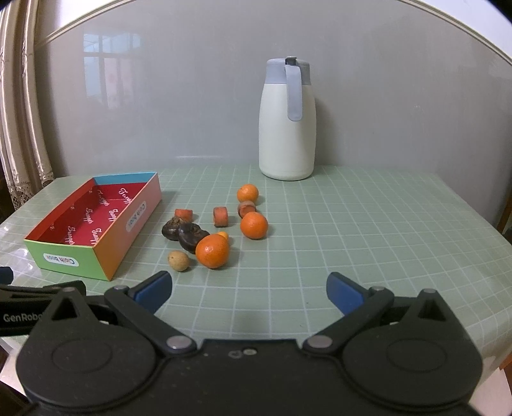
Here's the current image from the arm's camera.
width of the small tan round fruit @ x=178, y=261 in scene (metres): 0.030
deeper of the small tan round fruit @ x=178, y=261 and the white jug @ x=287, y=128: white jug
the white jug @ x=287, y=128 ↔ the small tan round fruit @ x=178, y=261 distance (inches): 13.2
